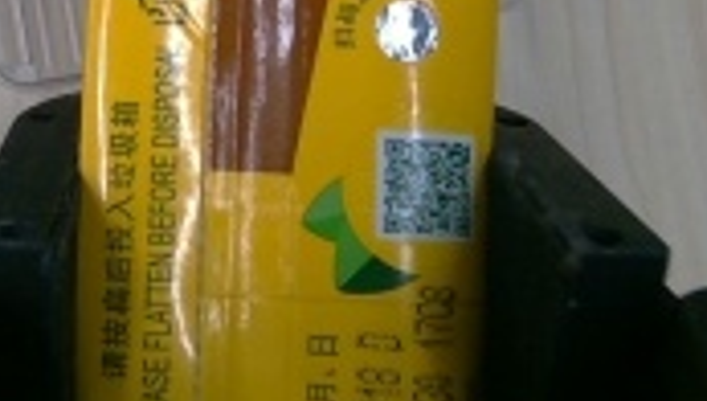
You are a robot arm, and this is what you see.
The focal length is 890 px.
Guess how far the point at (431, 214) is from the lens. about 75 millimetres
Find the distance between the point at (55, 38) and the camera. about 296 millimetres
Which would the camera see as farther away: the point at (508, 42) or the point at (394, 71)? the point at (508, 42)
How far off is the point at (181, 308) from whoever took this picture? about 71 millimetres
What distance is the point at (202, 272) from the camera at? about 70 millimetres
